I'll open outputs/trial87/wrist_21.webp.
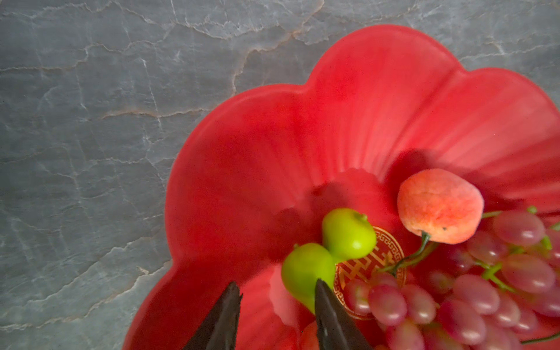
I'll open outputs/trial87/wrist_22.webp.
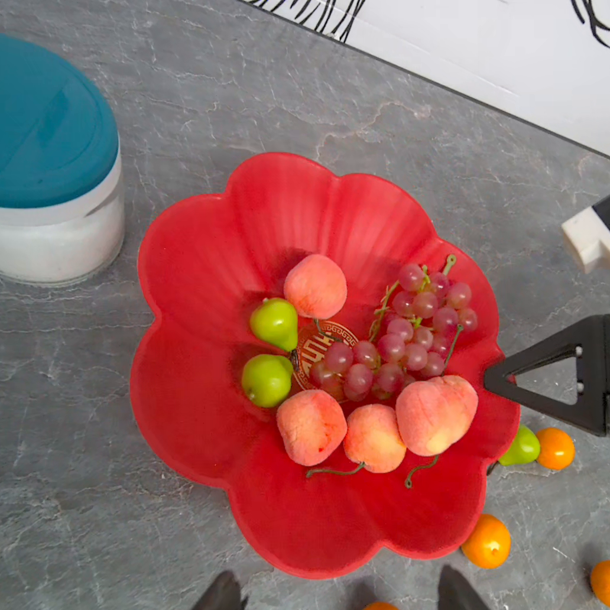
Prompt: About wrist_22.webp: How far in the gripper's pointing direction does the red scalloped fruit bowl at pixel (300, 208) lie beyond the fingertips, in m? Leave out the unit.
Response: 0.238

